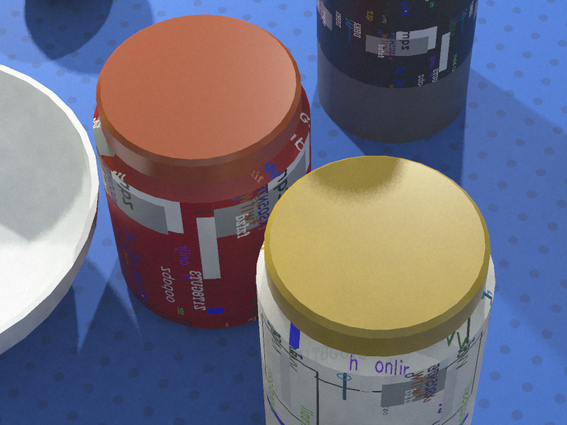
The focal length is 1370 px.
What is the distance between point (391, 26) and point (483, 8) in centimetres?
13.5

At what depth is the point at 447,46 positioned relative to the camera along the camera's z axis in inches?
24.70

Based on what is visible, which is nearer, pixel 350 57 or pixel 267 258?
pixel 267 258

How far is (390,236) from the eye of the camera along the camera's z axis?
0.457 m

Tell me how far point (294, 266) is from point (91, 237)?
15.6 centimetres

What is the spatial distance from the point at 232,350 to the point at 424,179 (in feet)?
0.542

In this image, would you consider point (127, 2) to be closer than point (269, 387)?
No

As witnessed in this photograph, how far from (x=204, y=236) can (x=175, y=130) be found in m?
0.047

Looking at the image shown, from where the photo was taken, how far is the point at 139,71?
0.546 meters

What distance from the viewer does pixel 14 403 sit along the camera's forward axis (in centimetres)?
58.9

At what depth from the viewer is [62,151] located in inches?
24.78

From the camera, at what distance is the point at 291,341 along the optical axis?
45.5 centimetres

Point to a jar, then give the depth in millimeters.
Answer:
[198, 161], 518 millimeters

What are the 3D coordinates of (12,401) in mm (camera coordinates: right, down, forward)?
(-116, 81, 589)

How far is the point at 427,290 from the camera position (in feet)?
1.456

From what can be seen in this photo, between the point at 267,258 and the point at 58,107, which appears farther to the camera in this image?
the point at 58,107

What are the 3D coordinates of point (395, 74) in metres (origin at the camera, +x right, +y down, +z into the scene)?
(0.052, -0.064, 0.633)

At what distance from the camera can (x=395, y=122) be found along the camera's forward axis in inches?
25.98
